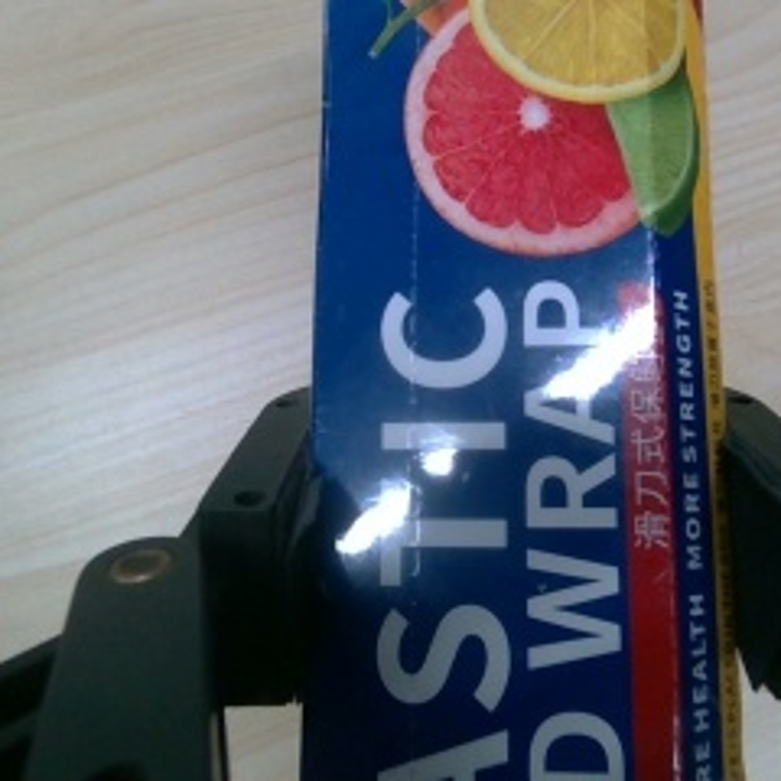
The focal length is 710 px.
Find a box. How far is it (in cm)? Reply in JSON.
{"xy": [522, 658], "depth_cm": 7.8}
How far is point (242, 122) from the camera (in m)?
0.227
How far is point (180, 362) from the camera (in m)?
0.218
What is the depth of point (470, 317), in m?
0.085
